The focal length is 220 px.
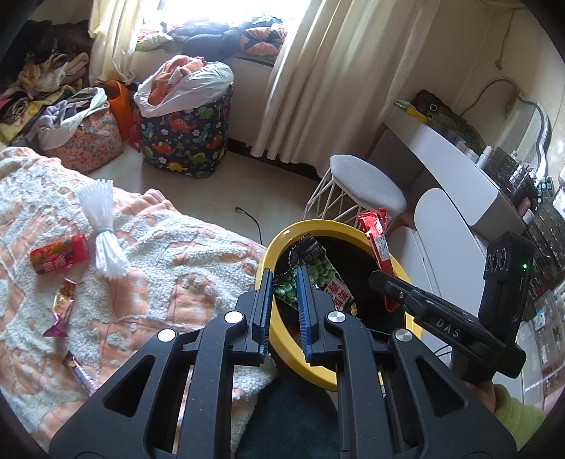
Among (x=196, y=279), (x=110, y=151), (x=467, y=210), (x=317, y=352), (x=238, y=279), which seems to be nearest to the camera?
(x=317, y=352)

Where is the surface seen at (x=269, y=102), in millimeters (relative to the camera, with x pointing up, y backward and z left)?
(639, -1012, 63)

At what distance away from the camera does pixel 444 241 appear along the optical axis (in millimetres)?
514

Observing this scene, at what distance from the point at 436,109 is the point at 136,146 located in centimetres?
182.1

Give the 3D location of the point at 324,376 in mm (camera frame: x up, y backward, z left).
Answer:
(-152, -176, -42)

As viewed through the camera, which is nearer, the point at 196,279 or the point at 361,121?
the point at 196,279

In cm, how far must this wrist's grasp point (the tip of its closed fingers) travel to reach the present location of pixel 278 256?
15.4

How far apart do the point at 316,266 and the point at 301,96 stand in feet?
3.681

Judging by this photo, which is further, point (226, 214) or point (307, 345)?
point (226, 214)

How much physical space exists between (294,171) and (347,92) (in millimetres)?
636

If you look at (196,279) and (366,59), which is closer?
(196,279)

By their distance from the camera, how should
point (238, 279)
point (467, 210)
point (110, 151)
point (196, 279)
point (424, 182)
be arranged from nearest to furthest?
1. point (196, 279)
2. point (238, 279)
3. point (467, 210)
4. point (110, 151)
5. point (424, 182)

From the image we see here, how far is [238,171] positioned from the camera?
1.292 m

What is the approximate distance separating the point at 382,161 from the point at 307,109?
0.589 metres

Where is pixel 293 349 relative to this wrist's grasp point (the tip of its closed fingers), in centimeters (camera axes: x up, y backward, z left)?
(-8.9, -6.1, -1.2)

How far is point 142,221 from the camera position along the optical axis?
0.261 meters

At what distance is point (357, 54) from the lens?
2.759ft

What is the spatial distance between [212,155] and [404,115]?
41.16 inches

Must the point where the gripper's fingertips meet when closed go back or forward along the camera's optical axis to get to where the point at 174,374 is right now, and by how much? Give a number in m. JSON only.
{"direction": "back", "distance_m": 0.077}

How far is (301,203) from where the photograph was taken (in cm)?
127.9

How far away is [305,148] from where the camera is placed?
1.263 metres

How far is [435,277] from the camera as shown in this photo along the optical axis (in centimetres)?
51.2

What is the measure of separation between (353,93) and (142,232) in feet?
3.825

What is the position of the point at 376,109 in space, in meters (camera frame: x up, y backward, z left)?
(0.643, -1.004, -0.526)

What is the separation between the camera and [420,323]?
12.5cm

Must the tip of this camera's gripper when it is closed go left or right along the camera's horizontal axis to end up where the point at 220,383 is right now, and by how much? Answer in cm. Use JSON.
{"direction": "left", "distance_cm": 1.7}

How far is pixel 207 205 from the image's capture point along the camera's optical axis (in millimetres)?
1032
